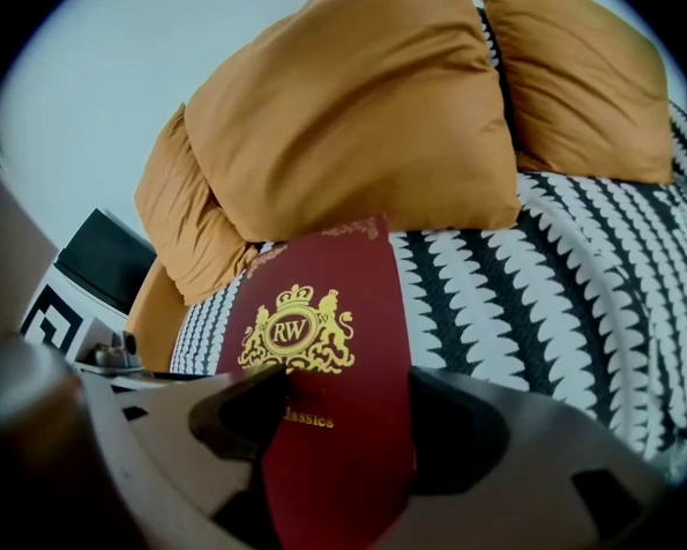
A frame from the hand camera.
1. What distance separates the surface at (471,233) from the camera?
Its depth is about 0.169 m.
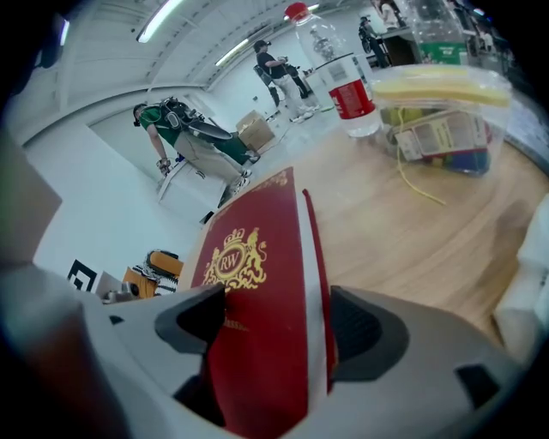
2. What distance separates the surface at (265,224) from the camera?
Its depth is about 0.112 m.
